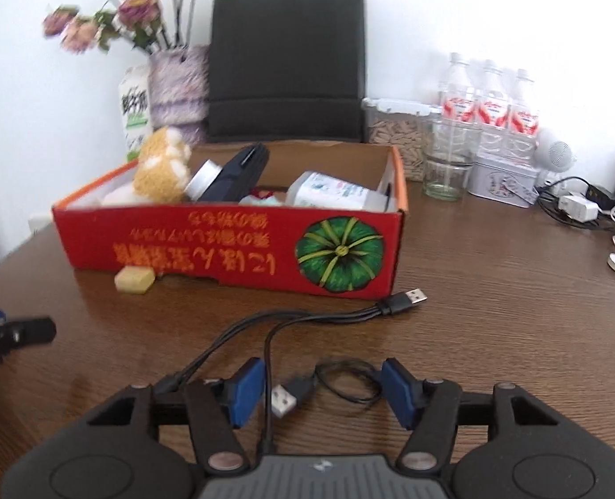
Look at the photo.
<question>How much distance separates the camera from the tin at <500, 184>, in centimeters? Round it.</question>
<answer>43cm.</answer>
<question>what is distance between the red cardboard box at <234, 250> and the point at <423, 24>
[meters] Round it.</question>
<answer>Around 0.53m, point to point.</answer>
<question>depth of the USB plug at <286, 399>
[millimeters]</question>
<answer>It's 150mm away.</answer>
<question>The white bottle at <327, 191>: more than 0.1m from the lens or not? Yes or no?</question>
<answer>Yes</answer>
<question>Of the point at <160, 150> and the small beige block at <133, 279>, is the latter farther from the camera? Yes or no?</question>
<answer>No</answer>
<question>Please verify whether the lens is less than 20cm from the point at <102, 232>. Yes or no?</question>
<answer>No</answer>
